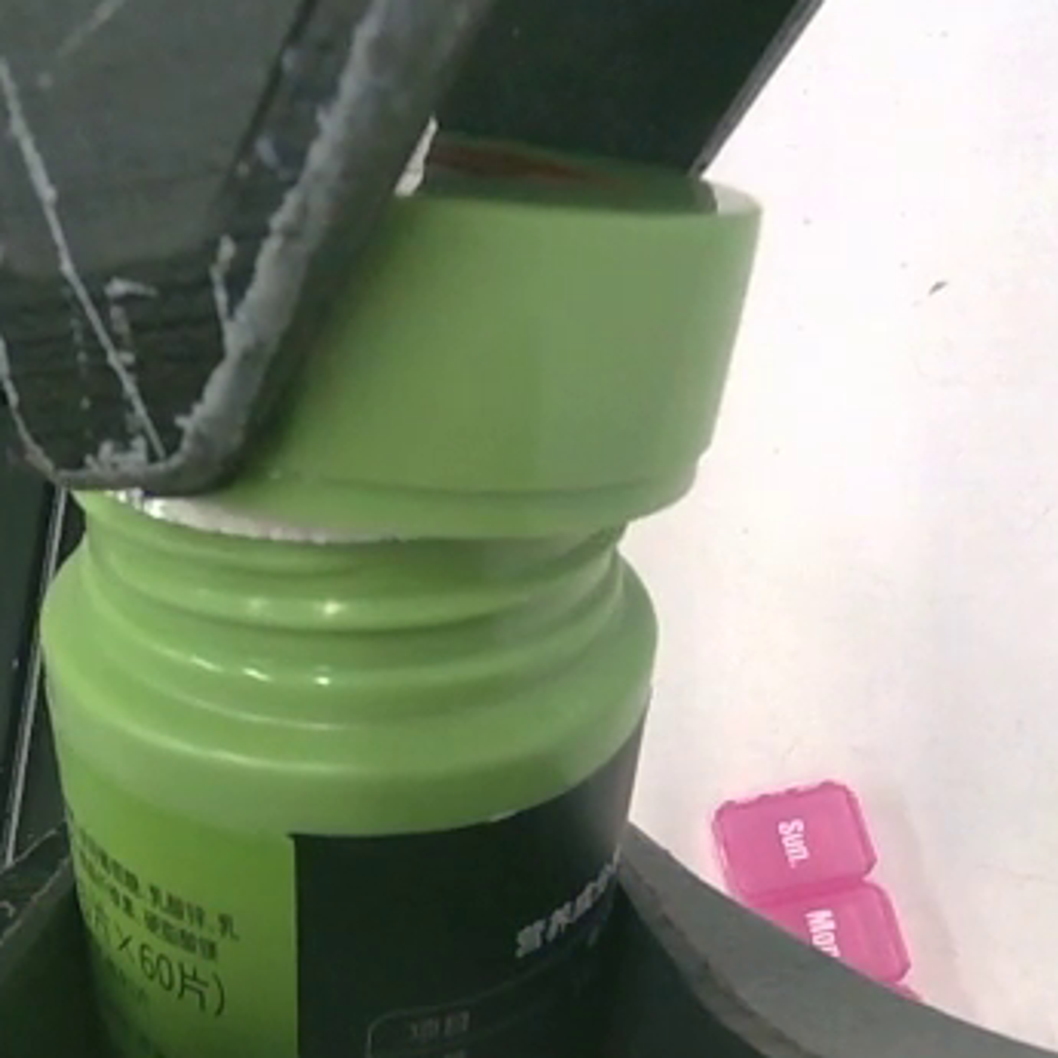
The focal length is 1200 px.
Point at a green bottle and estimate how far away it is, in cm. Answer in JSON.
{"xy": [351, 679], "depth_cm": 8.0}
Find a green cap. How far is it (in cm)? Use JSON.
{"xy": [516, 369], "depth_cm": 6.6}
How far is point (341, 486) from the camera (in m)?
0.069
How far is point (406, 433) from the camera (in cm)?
6.7
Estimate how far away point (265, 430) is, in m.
0.067
